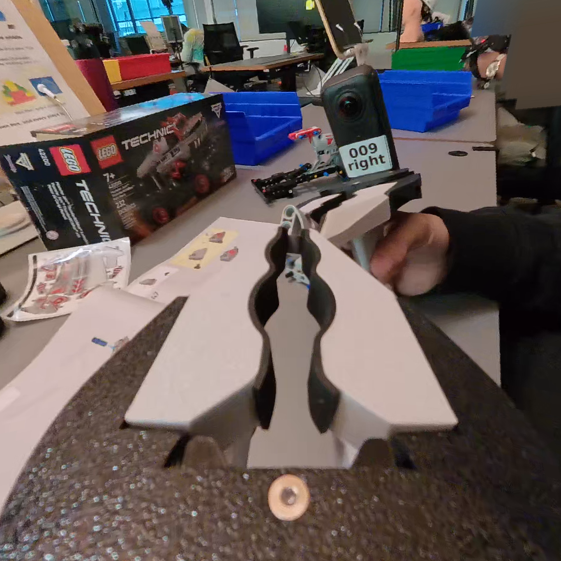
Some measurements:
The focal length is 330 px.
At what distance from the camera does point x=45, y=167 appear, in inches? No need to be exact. 14 inches, roughly.
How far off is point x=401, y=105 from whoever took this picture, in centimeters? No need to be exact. It's about 75 centimeters away.
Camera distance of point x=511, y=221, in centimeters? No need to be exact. It's roughly 29 centimeters from the lens.
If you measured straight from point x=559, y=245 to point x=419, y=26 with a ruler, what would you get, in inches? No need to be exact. About 110 inches apart.
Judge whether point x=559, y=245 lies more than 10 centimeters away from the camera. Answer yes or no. yes
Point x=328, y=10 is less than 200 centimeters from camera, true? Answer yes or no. yes
